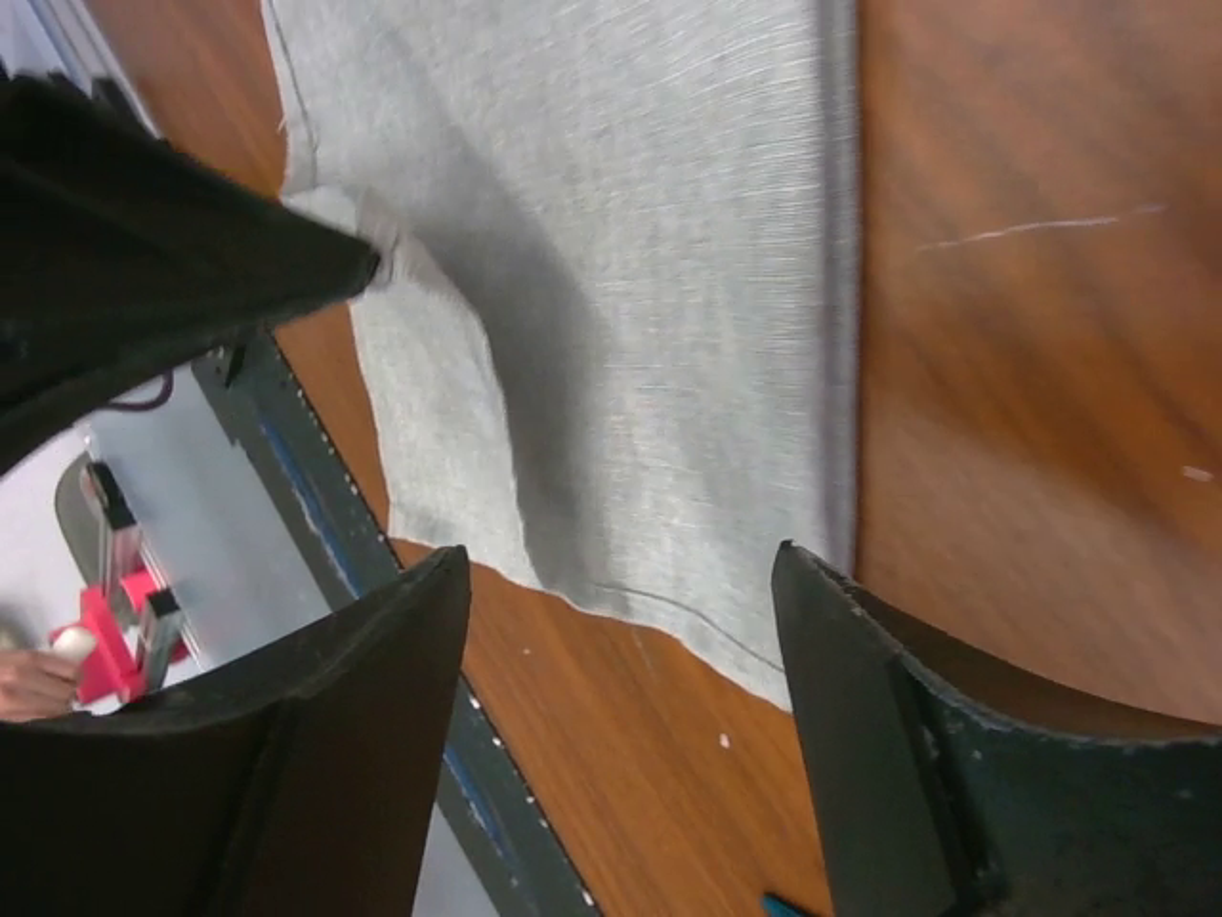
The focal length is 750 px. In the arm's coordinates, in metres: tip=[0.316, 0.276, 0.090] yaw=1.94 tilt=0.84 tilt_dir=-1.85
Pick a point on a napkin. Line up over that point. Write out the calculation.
Napkin: at (631, 230)
Spot straight below the gripper: (813, 451)
Error right in the picture ≈ -0.065 m
Error up in the picture ≈ 0.053 m
Picture right, in the arm's axes = (cos(yaw), sin(yaw)) = (cos(1.94), sin(1.94)) = (-0.361, 0.933)
Picture up, in the arm's axes = (-sin(yaw), cos(yaw)) = (-0.933, -0.361)
Move = error right × picture right + error up × picture up = -0.065 × (-0.361, 0.933) + 0.053 × (-0.933, -0.361) = (-0.026, -0.080) m
Goal = tip + move = (0.316, 0.276) + (-0.026, -0.080) = (0.290, 0.196) m
Distance to move = √((-0.026)² + (-0.080)²) = 0.084 m
Lined up already (within 0.02 m)? 0.084 ≥ 0.02, so no
